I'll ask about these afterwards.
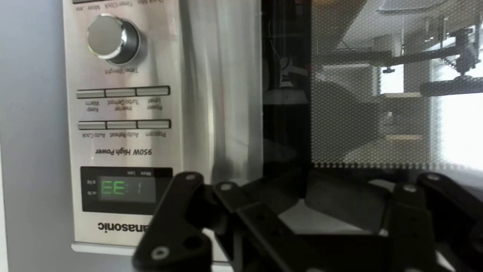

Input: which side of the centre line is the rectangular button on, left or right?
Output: Left.
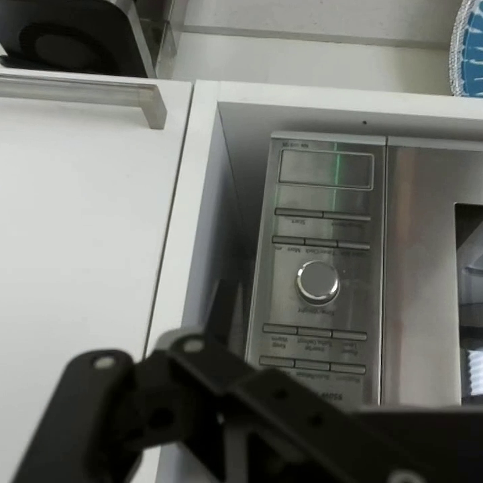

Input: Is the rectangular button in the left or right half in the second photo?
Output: Right.
